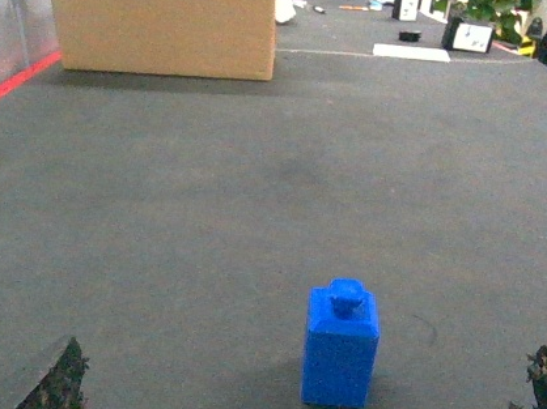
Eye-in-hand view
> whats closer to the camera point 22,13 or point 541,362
Going with point 541,362.
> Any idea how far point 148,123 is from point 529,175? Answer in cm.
Close to 60.3 cm.
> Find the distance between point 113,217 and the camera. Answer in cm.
It's about 60.1 cm away.
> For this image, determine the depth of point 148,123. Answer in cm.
90.0 cm or so.
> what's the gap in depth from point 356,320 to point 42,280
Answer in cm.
Looks like 14.6 cm.
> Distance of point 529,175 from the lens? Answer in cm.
Close to 78.5 cm.
